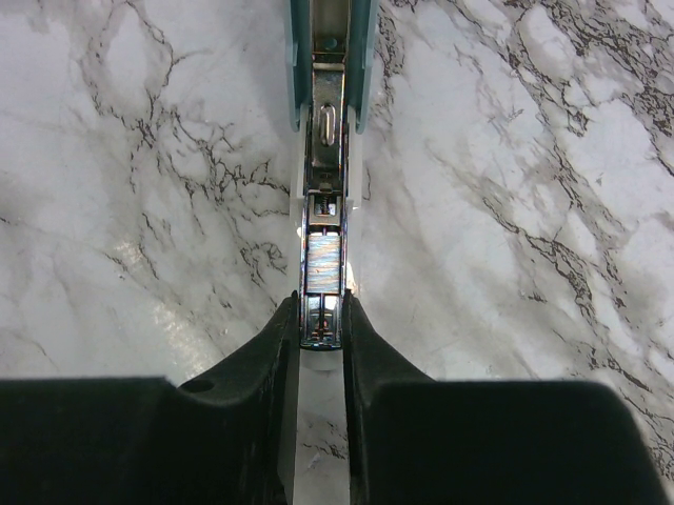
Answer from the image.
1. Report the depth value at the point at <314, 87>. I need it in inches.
5.7 in
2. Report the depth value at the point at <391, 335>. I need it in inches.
6.7 in
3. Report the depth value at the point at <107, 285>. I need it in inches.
6.8 in
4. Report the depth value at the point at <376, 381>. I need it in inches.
3.0 in
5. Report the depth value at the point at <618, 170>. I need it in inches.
7.3 in
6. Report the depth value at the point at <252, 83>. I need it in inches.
7.5 in
